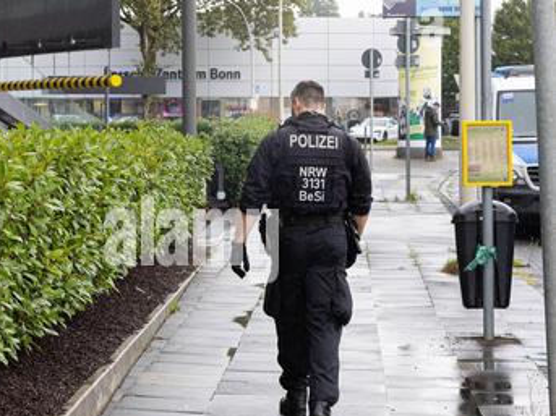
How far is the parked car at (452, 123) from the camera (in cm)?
1995.3
